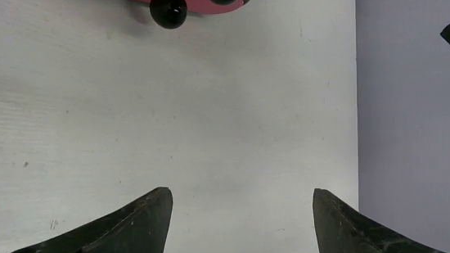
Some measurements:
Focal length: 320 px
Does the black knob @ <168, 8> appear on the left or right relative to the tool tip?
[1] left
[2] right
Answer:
[1]
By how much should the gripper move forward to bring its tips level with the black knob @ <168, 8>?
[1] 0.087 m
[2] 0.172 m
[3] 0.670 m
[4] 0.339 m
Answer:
[2]
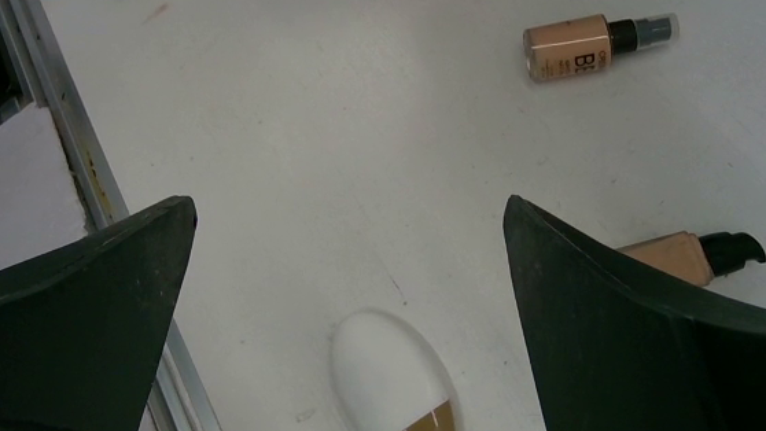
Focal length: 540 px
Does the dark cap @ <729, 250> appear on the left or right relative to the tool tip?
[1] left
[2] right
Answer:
[2]
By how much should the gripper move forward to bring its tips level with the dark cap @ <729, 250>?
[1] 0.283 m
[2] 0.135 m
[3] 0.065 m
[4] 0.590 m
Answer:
[3]
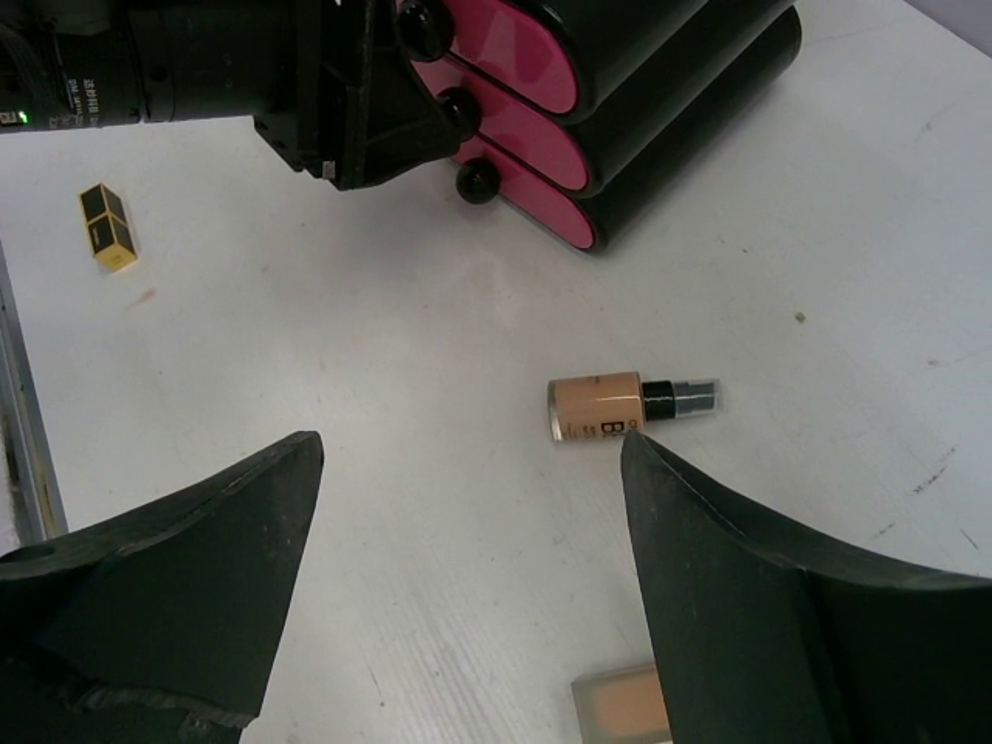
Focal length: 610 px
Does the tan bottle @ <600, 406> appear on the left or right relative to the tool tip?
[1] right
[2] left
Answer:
[1]
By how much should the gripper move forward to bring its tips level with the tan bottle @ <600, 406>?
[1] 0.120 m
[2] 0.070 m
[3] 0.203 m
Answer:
[1]
